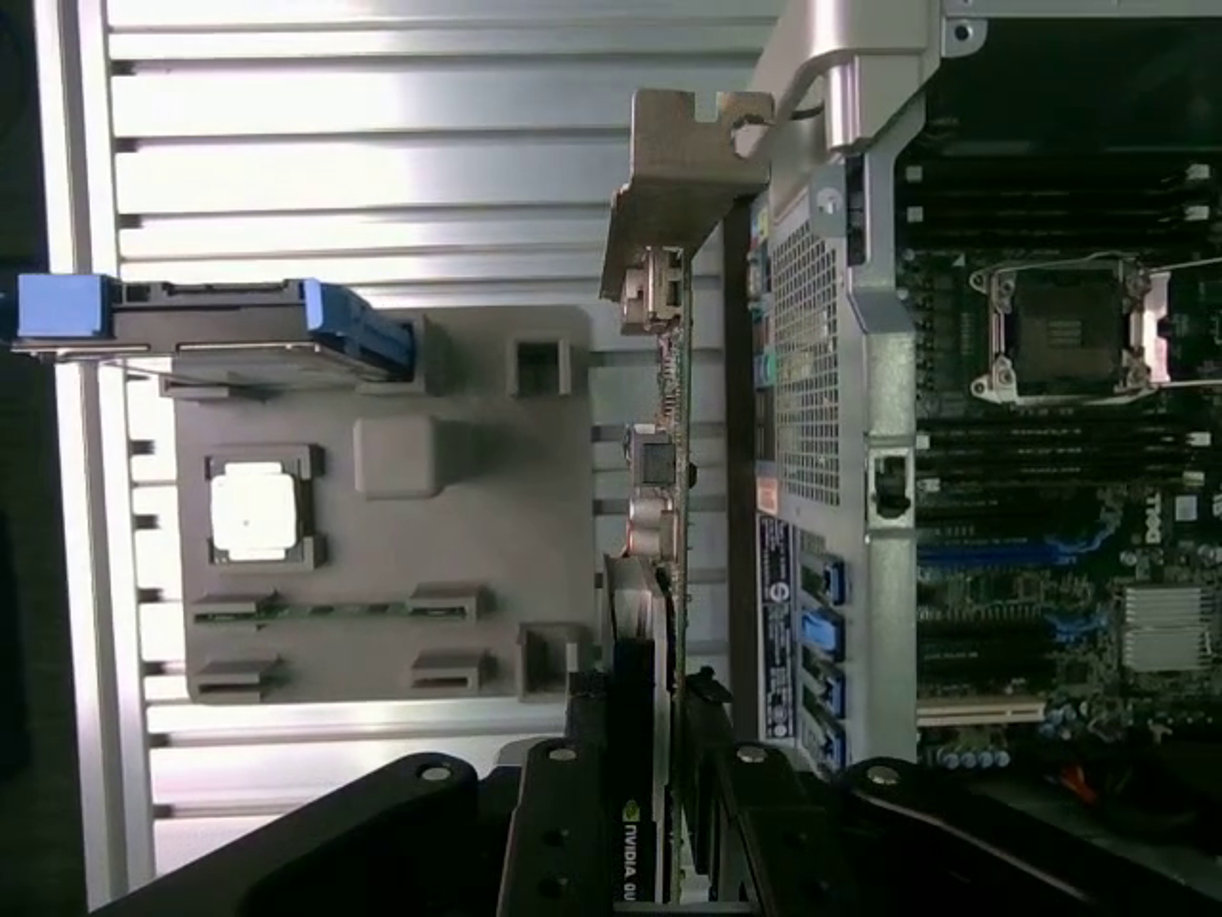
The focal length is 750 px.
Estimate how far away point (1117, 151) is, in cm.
38.4
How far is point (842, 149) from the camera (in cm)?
25.0
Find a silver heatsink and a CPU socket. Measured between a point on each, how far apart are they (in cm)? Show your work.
Silver heatsink: pixel (1169, 619), depth ~ 39.6 cm
CPU socket: pixel (1062, 344), depth ~ 39.2 cm
Offset in the image plane ~ 15.8 cm
Depth offset = 39.6 - 39.2 = 0.4 cm
Distance = sqrt(offset in the image plane**2 + depth offset**2) = sqrt(15.8**2 + 0.4**2) = 15.8 cm
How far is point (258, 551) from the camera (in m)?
0.382
